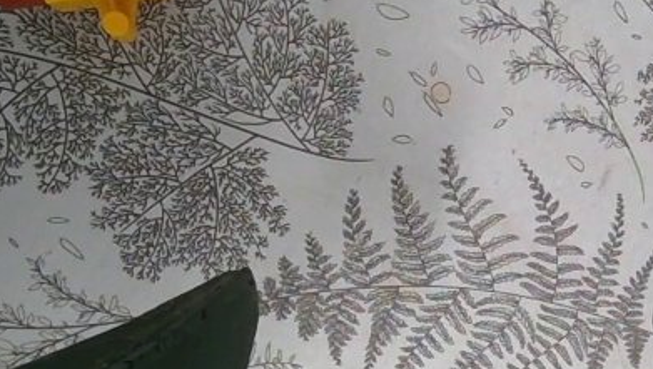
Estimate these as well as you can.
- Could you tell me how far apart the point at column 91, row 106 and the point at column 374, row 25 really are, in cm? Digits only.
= 9.3
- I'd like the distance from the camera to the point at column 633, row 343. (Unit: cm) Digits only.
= 26.9
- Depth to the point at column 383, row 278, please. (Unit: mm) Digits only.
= 255
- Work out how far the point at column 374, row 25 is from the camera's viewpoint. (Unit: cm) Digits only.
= 24.7
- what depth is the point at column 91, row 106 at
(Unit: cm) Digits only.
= 24.0
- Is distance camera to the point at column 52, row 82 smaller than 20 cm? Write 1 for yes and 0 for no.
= 0
